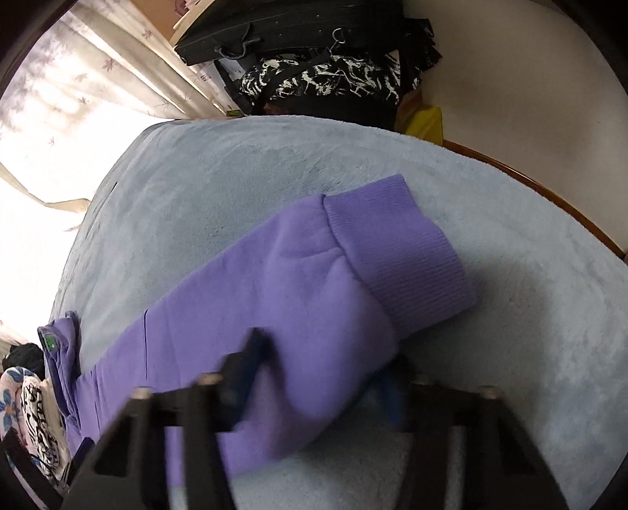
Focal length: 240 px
Along the viewing direction, how far away is the sleeve near column 275, row 306 in metres? Answer in JSON. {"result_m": 0.119}
What's the distance from my viewpoint to pixel column 167, row 185 in metres? Answer in JSON. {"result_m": 0.275}
Assess if pixel column 143, row 374 is at a larger distance from the camera than pixel column 320, row 69. Answer in JSON. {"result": false}
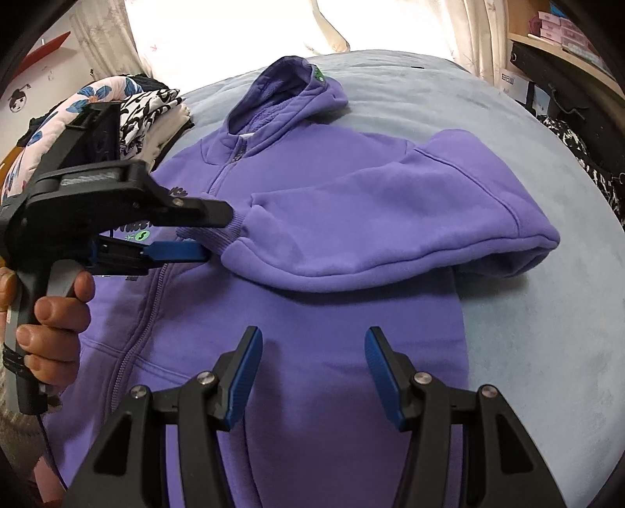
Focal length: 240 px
Along the viewing direction, how far away is the ribbed cuff near column 223, row 235 in metres? Answer in JSON. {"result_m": 0.170}
What's the distance from my viewpoint to pixel column 392, row 444 in metres? Answer in JSON. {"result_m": 0.100}
Assess if pixel column 286, row 237 is at a larger distance from the camera than pixel column 432, row 298. Answer in JSON. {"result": true}
